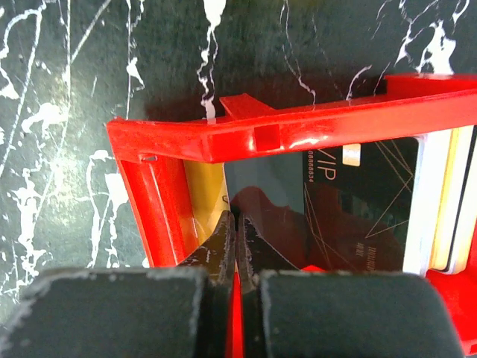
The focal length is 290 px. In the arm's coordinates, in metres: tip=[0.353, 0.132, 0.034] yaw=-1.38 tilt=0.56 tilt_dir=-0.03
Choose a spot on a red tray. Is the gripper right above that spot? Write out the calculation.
Red tray: at (298, 134)
Spot straight below the gripper: (232, 201)
Gap right in the picture ≈ 0.012 m
Gap up in the picture ≈ 0.052 m
Picture right, in the arm's axes = (cos(yaw), sin(yaw)) = (cos(-1.38), sin(-1.38)) = (0.190, -0.982)
Picture up, in the arm's axes = (-sin(yaw), cos(yaw)) = (0.982, 0.190)
Move = gap right · picture right + gap up · picture up = 0.012 · (0.190, -0.982) + 0.052 · (0.982, 0.190) = (0.053, -0.002) m
New position = tip + move = (0.353, 0.132) + (0.053, -0.002) = (0.406, 0.130) m
Distance to move = √(0.053² + (-0.002)²) = 0.053 m
Lined up (within 0.02 m)? 0.053 ≥ 0.02, so no
